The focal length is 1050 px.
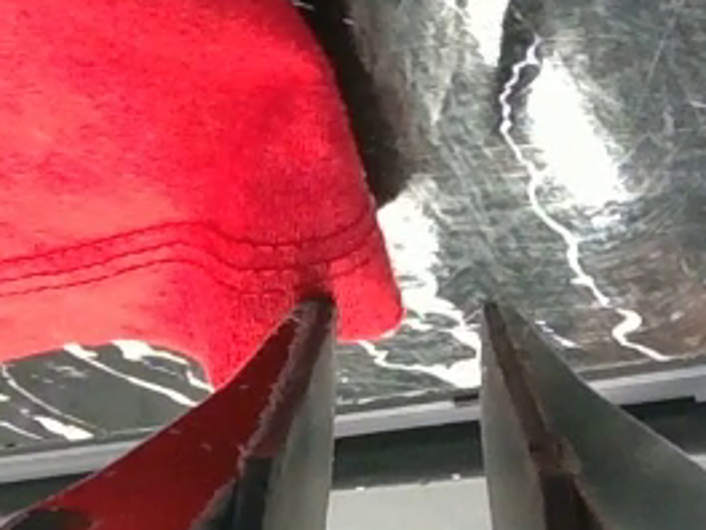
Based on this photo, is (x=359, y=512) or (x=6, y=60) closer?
(x=6, y=60)

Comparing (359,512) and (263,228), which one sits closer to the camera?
(263,228)

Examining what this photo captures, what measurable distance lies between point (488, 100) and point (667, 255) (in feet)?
0.151

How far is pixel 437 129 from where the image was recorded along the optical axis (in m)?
0.145

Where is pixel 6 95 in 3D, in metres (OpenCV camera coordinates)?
(-0.046, -0.023, 0.140)

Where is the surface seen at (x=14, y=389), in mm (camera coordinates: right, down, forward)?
(-75, 27, 241)

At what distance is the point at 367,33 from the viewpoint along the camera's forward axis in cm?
13.0

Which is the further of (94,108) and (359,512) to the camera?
(359,512)

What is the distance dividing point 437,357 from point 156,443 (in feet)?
0.365

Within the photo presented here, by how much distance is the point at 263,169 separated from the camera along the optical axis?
14.3 cm

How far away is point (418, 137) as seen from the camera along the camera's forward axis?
14.7 centimetres

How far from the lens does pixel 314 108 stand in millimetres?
132

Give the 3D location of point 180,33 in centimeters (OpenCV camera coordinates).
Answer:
(-2.0, -2.7, 12.1)

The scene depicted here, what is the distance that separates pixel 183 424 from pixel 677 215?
86 mm

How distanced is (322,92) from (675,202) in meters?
0.057

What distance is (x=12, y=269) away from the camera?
0.177 metres

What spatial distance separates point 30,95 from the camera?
0.139 metres

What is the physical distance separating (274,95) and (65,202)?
0.149 feet

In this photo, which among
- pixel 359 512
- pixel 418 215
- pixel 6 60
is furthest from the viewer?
pixel 359 512

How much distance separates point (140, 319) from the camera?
7.21 inches

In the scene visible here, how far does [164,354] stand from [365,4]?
11.0 cm

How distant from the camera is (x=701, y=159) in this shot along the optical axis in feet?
0.468

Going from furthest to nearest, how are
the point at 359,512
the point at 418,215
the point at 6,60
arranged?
the point at 359,512 > the point at 418,215 > the point at 6,60
